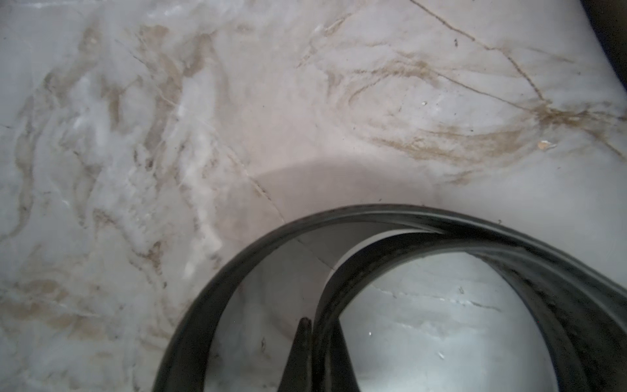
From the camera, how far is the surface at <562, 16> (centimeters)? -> 10.7 cm
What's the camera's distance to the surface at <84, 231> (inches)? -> 4.4 in
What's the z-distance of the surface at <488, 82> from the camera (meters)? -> 0.106 m
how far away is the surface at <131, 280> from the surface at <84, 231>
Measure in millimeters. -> 35 mm
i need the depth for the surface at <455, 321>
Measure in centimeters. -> 9.4 cm
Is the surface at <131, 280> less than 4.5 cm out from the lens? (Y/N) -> N
